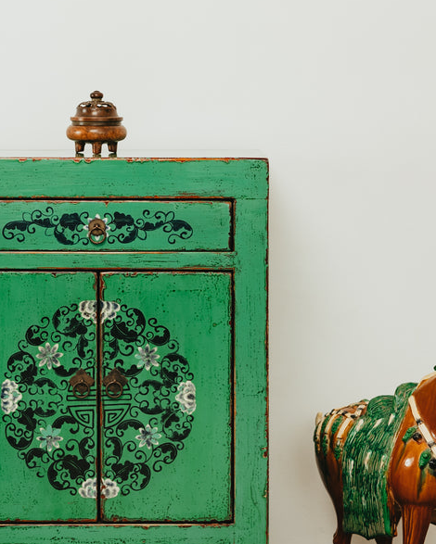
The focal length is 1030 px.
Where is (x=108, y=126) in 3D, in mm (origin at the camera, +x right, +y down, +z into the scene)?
(-304, -402, 2874)

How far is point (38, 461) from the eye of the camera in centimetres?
270

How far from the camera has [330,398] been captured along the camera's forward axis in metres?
3.29

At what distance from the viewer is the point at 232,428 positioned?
273 centimetres

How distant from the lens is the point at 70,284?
271 cm

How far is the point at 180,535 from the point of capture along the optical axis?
8.87 feet

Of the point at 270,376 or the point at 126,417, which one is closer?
the point at 126,417

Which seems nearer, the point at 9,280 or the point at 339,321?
the point at 9,280

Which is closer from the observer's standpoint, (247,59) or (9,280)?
(9,280)

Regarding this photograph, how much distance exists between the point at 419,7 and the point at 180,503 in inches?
67.8

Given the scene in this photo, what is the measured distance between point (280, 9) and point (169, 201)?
3.03ft

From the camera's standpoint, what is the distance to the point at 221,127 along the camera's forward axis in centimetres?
329

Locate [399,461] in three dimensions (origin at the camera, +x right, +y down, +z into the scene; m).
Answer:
(0.48, 0.50, 2.74)

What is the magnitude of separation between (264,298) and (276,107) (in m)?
0.82

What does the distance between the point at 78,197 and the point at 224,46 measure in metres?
0.87

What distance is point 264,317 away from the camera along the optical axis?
2715 mm

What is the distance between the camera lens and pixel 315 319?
10.8 ft

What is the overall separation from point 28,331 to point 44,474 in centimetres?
38

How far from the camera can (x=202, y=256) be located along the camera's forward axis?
272 centimetres

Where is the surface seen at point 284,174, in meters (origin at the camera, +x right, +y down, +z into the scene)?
(0.21, -0.31, 3.29)

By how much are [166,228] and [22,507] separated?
0.83 m
